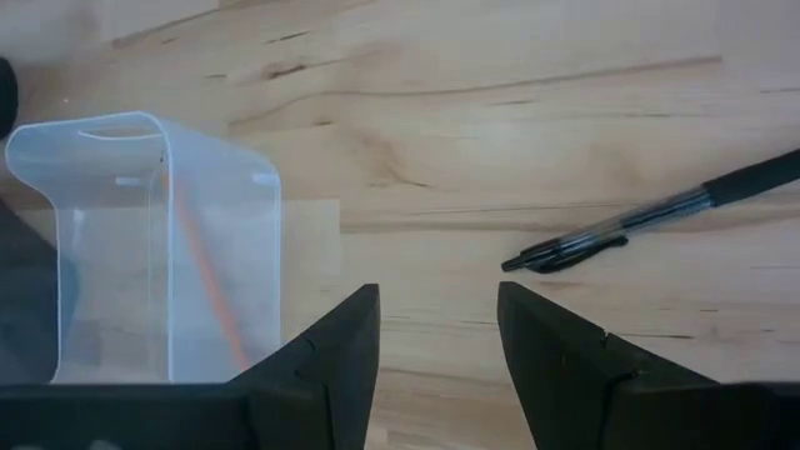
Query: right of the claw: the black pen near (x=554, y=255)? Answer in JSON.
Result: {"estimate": true}
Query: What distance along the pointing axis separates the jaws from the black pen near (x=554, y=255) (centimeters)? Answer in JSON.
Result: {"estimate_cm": 7.9}
